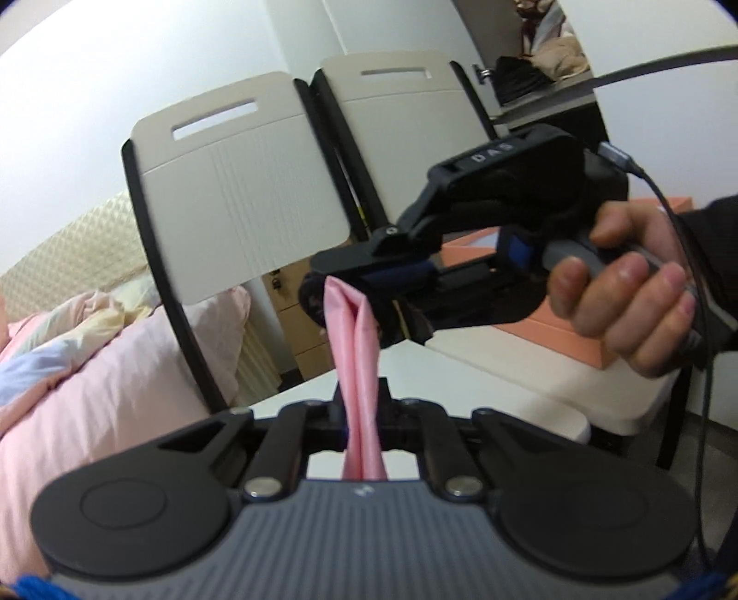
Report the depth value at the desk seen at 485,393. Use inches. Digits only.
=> 13.2
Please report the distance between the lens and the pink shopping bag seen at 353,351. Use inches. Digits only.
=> 4.8
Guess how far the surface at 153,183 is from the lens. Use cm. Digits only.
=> 43.5
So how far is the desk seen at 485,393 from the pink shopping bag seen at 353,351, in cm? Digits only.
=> 26.1
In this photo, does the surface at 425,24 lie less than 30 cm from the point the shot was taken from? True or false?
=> False
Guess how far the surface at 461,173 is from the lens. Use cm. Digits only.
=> 13.5
